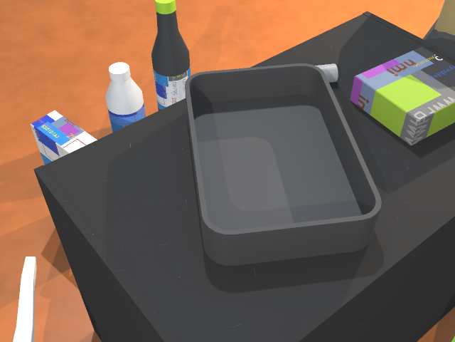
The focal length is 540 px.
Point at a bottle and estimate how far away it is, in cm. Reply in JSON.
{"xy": [169, 56], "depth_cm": 82.2}
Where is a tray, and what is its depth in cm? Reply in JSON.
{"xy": [276, 166], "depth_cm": 46.0}
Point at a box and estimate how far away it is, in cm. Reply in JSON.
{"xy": [409, 94], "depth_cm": 48.5}
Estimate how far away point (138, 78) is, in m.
1.035
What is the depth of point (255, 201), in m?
0.432
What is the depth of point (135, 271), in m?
0.389
